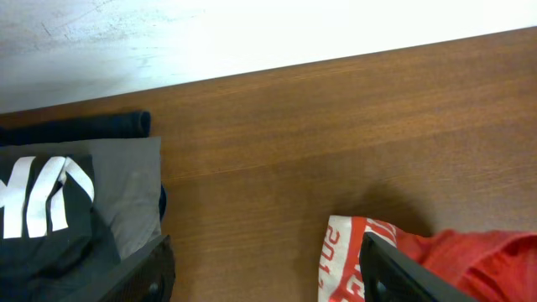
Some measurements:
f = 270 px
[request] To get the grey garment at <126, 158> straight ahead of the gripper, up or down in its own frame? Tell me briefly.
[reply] It's down in the gripper's frame.
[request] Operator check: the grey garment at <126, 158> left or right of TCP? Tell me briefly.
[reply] For the grey garment at <126, 158>, it's left.
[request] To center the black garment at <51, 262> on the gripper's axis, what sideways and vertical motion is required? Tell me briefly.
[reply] Correction is 8.3 inches to the left and 5.5 inches down.
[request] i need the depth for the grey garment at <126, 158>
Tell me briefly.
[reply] 12.4 inches.
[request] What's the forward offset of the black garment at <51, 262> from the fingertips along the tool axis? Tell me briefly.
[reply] Around 4.5 inches forward.
